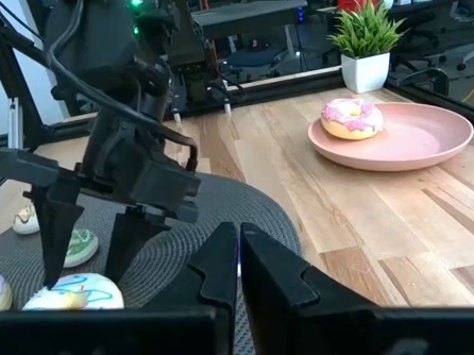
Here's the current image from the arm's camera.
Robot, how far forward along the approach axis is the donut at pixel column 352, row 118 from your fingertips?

38.0 centimetres

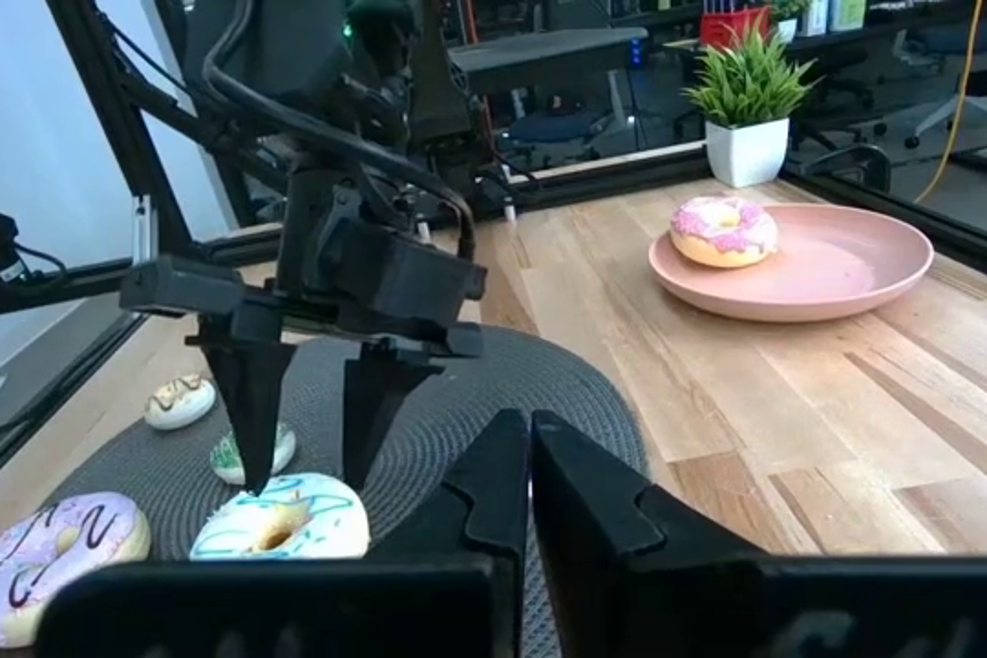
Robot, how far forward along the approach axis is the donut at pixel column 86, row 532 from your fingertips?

14.9 centimetres

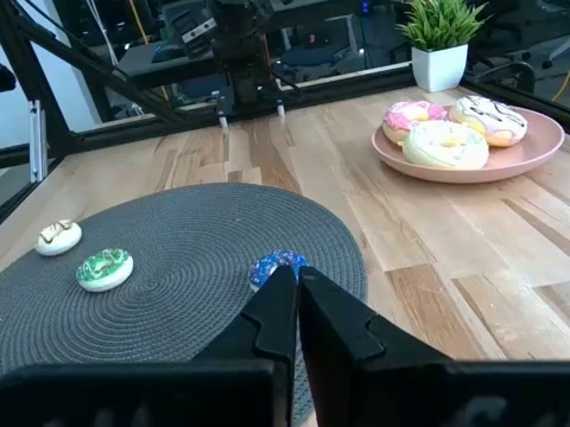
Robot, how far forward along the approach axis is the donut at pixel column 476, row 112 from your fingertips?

35.0 centimetres

